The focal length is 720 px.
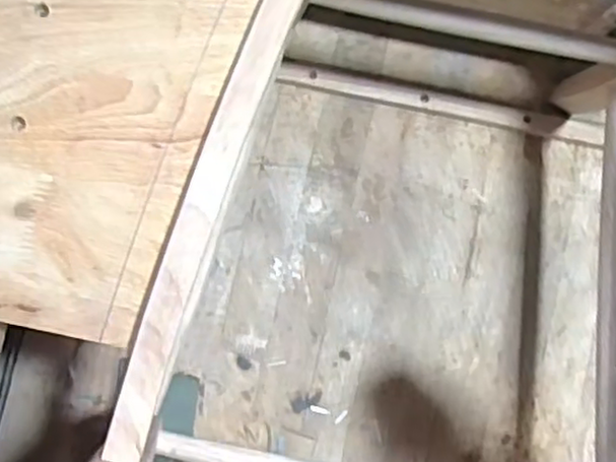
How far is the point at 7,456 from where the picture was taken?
0.745 metres

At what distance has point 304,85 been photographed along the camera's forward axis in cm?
85.2

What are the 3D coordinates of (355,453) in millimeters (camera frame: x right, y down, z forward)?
(51, 251, 824)

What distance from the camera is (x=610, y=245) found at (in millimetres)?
716

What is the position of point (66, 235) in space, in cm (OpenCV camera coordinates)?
(-14.5, 0.2, 41.4)

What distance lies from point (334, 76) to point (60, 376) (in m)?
0.469

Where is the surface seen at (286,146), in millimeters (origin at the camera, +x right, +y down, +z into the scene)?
(-27, -98, 845)

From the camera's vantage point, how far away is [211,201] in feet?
1.358

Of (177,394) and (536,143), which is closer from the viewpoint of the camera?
(177,394)

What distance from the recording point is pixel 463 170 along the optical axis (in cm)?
87.0

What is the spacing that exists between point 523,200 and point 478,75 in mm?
154

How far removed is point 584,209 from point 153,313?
2.083ft

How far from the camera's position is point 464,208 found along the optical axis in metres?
0.867

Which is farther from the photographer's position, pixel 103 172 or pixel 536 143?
pixel 536 143

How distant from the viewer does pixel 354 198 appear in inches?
33.52

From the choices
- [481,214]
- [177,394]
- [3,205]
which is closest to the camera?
[3,205]

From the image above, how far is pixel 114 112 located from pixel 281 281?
432mm

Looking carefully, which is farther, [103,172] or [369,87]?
[369,87]

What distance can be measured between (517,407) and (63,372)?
0.517 meters

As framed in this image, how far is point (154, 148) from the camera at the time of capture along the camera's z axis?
427mm

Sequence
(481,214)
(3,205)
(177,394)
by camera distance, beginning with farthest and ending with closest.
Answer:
1. (481,214)
2. (177,394)
3. (3,205)

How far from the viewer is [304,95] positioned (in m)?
0.852

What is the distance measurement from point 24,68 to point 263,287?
45.3 cm
